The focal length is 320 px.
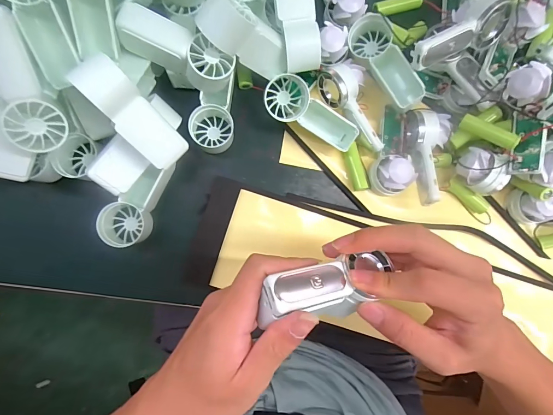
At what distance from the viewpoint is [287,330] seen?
19.0cm

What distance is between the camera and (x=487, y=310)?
19.5cm

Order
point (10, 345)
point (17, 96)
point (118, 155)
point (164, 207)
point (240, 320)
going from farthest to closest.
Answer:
1. point (10, 345)
2. point (164, 207)
3. point (118, 155)
4. point (17, 96)
5. point (240, 320)

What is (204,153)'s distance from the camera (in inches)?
12.80

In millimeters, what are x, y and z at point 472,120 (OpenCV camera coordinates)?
(181, -80, 296)

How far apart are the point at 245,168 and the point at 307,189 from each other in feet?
0.22

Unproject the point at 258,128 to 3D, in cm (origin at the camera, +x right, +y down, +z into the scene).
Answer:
(-1.8, -8.2, 32.9)

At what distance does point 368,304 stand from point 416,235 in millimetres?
57

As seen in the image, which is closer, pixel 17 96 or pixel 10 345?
pixel 17 96

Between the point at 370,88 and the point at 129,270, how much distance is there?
305mm

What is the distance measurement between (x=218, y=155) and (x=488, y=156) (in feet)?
0.85

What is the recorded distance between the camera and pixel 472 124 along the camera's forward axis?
11.66 inches

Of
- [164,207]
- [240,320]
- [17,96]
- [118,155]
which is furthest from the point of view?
[164,207]

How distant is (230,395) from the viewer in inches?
7.71

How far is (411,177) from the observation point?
0.30m

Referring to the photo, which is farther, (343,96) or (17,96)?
(343,96)

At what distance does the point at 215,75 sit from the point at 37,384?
44.21 inches

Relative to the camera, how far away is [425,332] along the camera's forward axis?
20.8 centimetres

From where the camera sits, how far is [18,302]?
0.95 meters

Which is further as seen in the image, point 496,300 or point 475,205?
point 475,205

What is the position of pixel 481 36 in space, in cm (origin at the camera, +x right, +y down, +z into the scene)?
(17.9, -14.9, 28.0)

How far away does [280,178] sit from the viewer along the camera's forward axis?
1.077 ft

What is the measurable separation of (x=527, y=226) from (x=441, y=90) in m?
0.17
